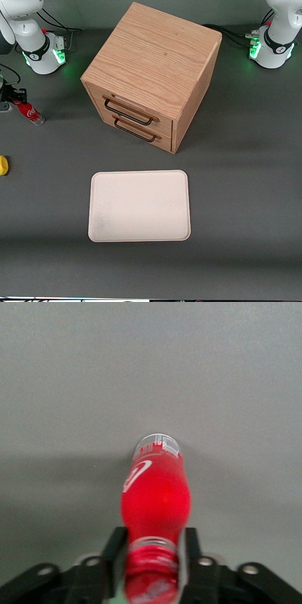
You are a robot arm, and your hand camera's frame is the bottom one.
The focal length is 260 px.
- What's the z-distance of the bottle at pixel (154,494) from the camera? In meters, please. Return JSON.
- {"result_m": 0.15}
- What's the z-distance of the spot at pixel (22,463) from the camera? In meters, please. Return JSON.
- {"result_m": 0.30}
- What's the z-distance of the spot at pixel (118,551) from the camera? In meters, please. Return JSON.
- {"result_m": 0.13}
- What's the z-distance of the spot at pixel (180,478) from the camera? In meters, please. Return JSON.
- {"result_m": 0.17}
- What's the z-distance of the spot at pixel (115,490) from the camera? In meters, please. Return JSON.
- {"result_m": 0.31}
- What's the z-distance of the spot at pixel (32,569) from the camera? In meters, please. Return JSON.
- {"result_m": 0.11}
